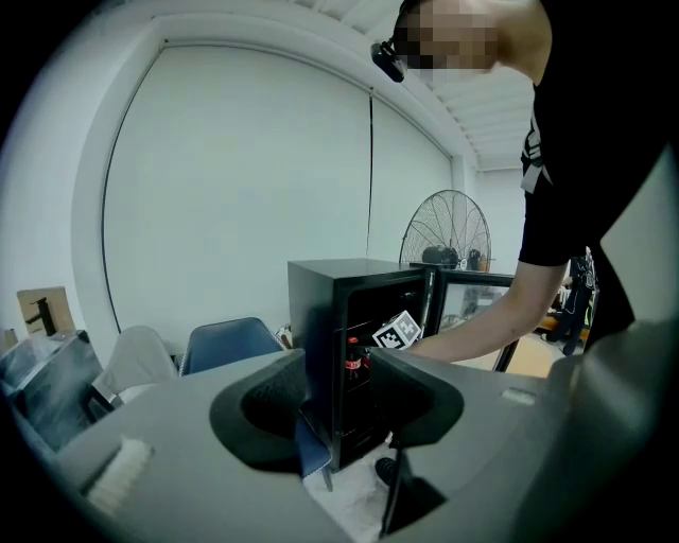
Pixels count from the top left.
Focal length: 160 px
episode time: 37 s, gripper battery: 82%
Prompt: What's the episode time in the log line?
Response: 37 s

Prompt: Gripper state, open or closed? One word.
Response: Open

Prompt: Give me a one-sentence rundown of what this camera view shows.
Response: A person in a black T-shirt reaches toward an open black mini fridge with a drink bottle inside, seen past the gripper's dark jaws, with chairs and a fan in the background.

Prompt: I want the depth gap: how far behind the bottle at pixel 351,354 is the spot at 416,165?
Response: 1.018 m

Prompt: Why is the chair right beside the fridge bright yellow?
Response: It's not yellow, it's blue.

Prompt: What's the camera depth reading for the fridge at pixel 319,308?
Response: 0.352 m

